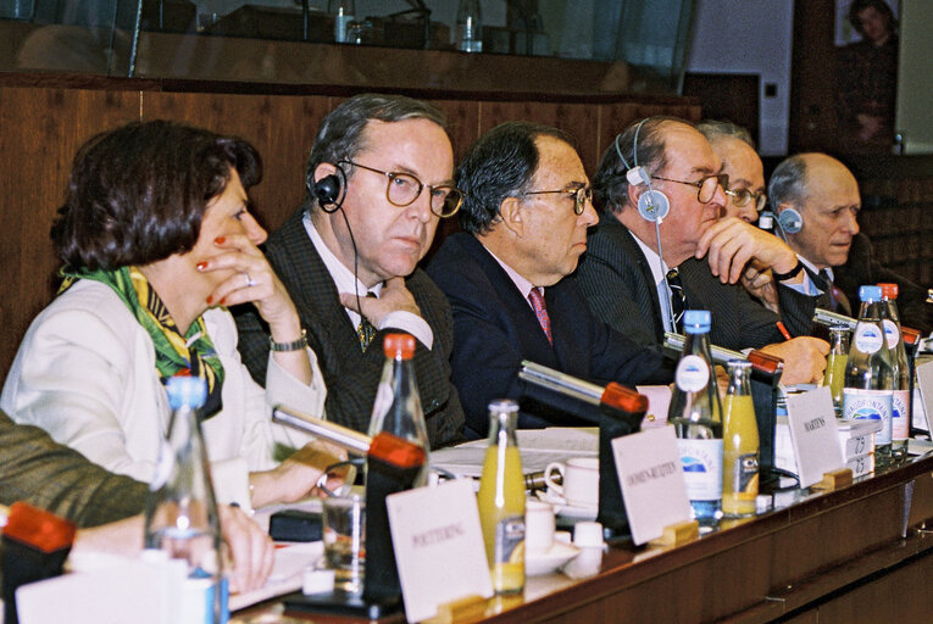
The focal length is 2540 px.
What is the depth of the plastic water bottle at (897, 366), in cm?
354.2
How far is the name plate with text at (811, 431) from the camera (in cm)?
318.5
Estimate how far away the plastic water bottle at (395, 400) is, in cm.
271.2
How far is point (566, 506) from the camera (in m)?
2.961
